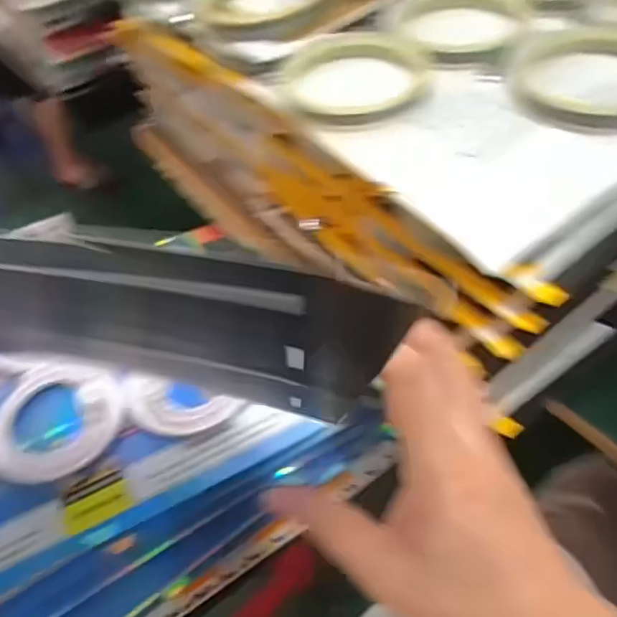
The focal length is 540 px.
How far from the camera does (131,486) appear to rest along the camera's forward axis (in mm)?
518

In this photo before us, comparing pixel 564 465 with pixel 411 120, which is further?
pixel 564 465

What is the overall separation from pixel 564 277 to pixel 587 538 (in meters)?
0.396

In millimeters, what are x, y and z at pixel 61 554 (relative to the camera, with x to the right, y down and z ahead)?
(-227, 225, 494)

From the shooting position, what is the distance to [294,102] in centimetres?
44.1

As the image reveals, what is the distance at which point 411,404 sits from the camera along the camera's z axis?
0.733 ft

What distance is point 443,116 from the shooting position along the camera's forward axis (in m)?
0.415

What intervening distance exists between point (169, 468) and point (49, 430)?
139 mm

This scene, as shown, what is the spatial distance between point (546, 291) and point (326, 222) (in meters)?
0.205

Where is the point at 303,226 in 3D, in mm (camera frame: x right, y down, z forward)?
(-5, -74, 482)

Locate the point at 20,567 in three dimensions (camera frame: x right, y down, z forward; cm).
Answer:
(-25.9, 23.2, 48.4)

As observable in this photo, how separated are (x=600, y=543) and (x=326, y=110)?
540mm

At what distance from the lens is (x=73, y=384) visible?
58.6 centimetres

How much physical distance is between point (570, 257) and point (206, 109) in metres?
0.409

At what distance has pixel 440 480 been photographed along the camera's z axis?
21.8cm

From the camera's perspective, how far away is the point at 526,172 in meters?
0.378

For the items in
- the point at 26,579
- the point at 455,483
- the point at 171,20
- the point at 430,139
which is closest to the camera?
the point at 455,483

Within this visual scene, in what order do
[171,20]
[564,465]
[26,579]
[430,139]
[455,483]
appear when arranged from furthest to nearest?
[564,465] > [171,20] > [26,579] > [430,139] > [455,483]

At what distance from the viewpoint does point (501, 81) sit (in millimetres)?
434

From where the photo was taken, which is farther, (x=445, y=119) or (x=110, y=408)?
(x=110, y=408)

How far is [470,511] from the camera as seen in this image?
21.8cm

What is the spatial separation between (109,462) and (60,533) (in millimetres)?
73

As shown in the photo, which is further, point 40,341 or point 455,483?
point 40,341
